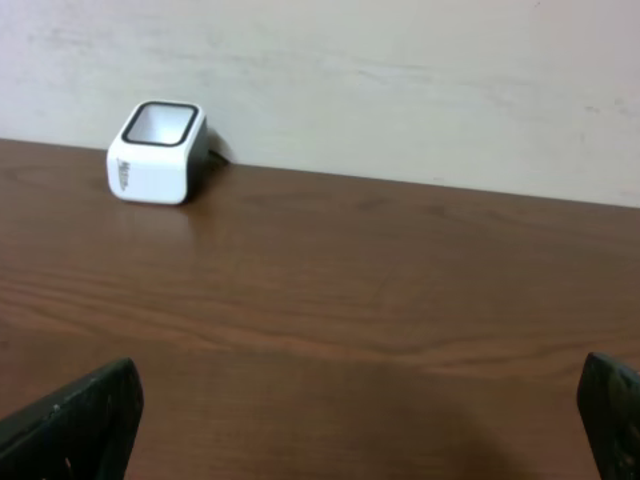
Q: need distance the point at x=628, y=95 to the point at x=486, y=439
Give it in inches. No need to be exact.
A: 19
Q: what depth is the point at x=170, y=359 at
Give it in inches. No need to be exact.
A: 12
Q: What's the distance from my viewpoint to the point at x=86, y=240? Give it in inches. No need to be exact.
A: 17
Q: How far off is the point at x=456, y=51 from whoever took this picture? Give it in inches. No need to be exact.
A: 20
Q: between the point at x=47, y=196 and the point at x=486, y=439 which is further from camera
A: point at x=47, y=196
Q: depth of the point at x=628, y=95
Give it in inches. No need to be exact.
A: 19
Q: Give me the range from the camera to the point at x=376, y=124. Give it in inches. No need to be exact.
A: 22
